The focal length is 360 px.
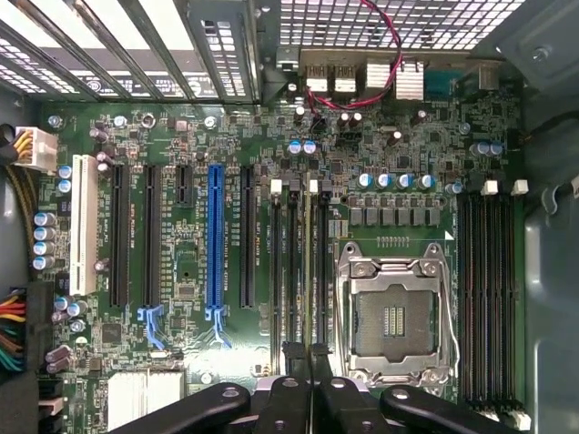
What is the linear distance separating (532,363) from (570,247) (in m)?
0.084

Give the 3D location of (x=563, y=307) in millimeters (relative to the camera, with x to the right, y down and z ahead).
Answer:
(166, 55, 214)

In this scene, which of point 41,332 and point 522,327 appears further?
point 522,327

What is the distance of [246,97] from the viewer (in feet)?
0.755

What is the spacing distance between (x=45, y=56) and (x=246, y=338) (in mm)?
192

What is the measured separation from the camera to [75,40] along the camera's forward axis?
16.2 cm

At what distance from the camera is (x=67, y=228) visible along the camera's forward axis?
0.758 feet

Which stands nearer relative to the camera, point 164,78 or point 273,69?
point 164,78

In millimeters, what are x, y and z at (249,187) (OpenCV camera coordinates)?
(-25, -19, 230)

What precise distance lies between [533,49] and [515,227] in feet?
0.377

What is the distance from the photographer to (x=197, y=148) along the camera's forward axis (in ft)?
0.777

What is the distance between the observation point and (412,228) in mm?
240

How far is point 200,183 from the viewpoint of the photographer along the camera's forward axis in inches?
9.29

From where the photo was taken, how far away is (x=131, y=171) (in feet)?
0.767

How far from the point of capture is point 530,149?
0.238m

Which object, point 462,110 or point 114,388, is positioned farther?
point 462,110

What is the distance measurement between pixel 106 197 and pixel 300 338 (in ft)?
0.513

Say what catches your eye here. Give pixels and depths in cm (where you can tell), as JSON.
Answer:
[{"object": "ram", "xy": [308, 269]}, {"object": "socket", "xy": [394, 317], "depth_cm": 23.4}]
